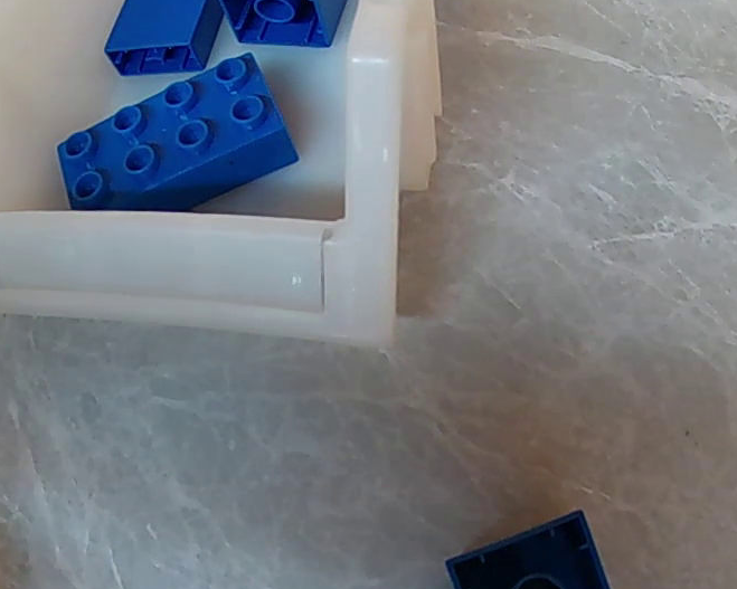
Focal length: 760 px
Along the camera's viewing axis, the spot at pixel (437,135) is 21.7 cm out.
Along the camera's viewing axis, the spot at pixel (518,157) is 21.1 cm out.
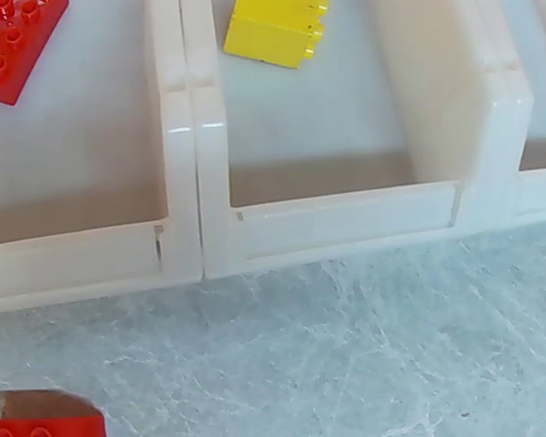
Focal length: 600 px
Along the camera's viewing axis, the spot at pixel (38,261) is 20.3 cm out.
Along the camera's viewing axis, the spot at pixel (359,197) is 22.8 cm out.
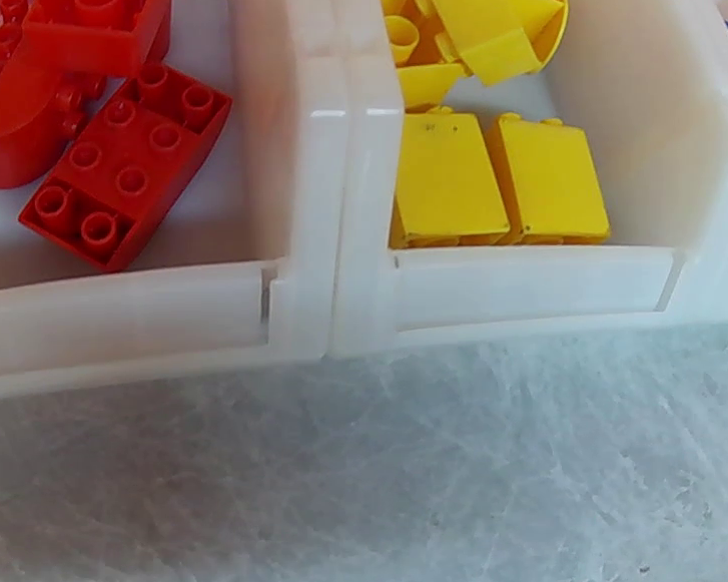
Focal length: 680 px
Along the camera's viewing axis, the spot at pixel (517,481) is 20.0 cm out.
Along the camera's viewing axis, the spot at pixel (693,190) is 18.2 cm out.
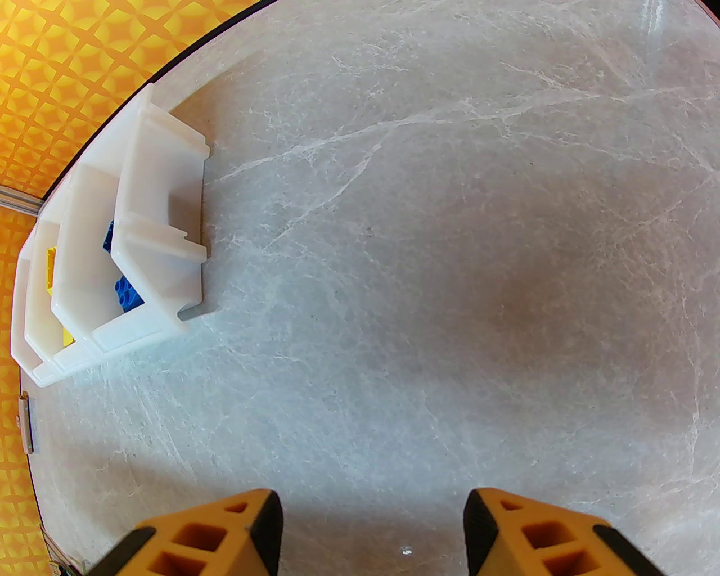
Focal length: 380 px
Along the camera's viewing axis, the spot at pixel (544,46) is 16.4 cm out.
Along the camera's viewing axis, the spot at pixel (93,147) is 22.8 cm out.
